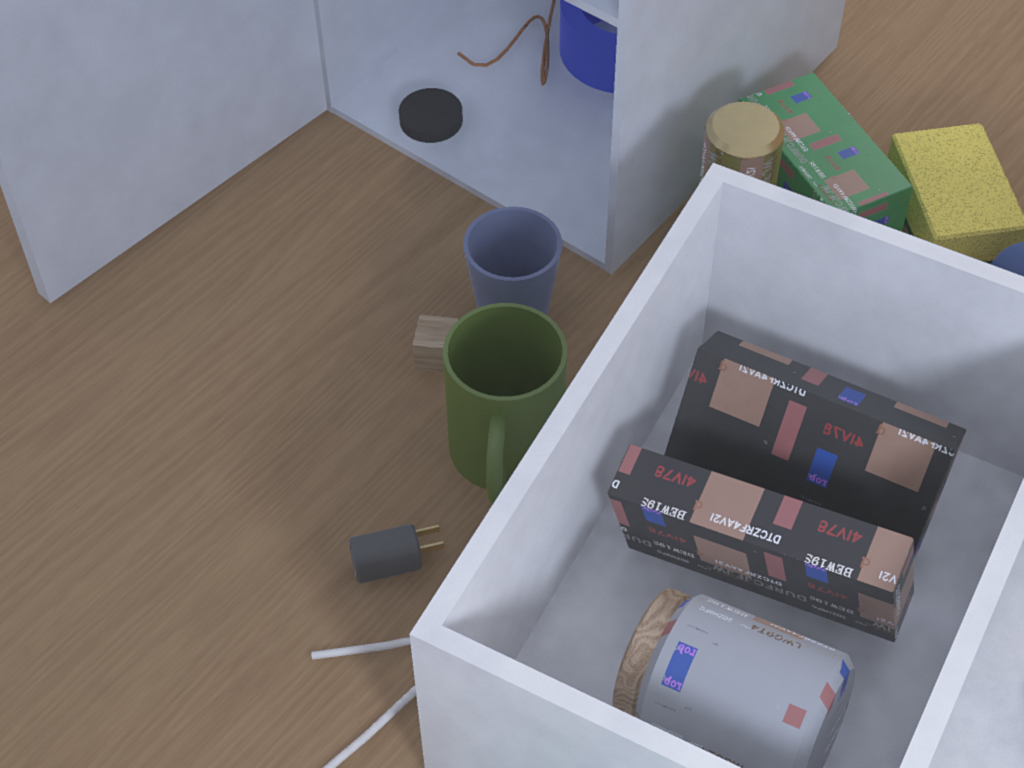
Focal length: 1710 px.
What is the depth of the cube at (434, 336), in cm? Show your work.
True span ≈ 3.8 cm
Edge pixels: (427, 370), (439, 316)
Span in pixels = √((439 − 427)² + (370 − 316)²) = 55 px
Depth = focal length × true span / span in pixels = 1710 × 3.8 / 55 = 118.1 cm
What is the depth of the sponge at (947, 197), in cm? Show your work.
True span ≈ 7.4 cm
Edge pixels: (908, 207), (1008, 182)
Span in pixels = √((1008 − 908)² + (207 − 182)²) = 103 px
Depth = focal length × true span / span in pixels = 1710 × 7.4 / 103 = 122.9 cm
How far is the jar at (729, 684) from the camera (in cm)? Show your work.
True span ≈ 12.6 cm
Edge pixels: (629, 642), (838, 729)
Span in pixels = √((838 − 629)² + (729 − 642)²) = 226 px
Depth = focal length × true span / span in pixels = 1710 × 12.6 / 226 = 95.3 cm
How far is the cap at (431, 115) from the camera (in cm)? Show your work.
True span ≈ 4.9 cm
Edge pixels: (399, 115), (462, 115)
Span in pixels = 462 − 399 = 63 px
Depth = focal length × true span / span in pixels = 1710 × 4.9 / 63 = 133.0 cm
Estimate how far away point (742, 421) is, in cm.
108.4
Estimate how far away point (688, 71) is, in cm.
117.6
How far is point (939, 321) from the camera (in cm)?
106.7
